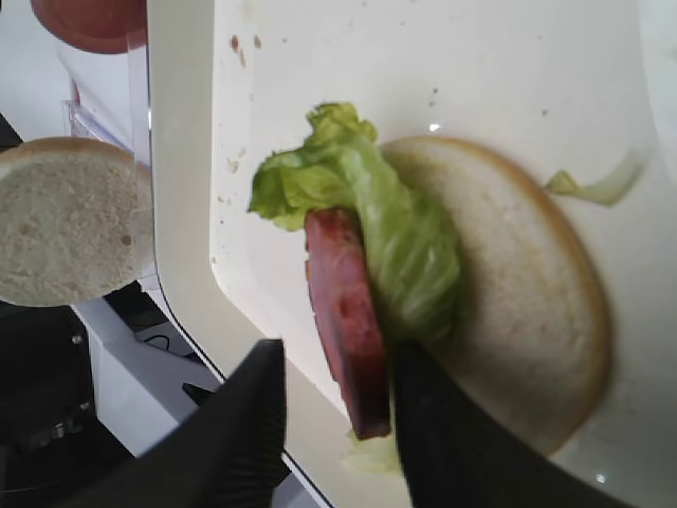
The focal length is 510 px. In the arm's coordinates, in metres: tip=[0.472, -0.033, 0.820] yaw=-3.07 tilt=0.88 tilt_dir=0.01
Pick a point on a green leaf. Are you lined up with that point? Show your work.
Green leaf: at (370, 212)
Going straight down, the gripper lands at: (340, 380)
Gap right in the picture ~ -0.002 m
Gap up in the picture ~ 0.037 m
Picture right, in the arm's axes = (cos(yaw), sin(yaw)) = (cos(-3.07), sin(-3.07)) = (-0.997, -0.072)
Picture up, in the arm's axes = (-sin(yaw), cos(yaw)) = (0.072, -0.997)
Move = gap right * picture right + gap up * picture up = -0.002 * (-0.997, -0.072) + 0.037 * (0.072, -0.997) = (0.005, -0.037) m
New position = tip + move = (0.472, -0.033) + (0.005, -0.037) = (0.477, -0.070) m
Length of the move = sqrt(0.005**2 + (-0.037)**2) = 0.037 m
Lined up (within 0.02 m)? 0.037 >= 0.02, so no
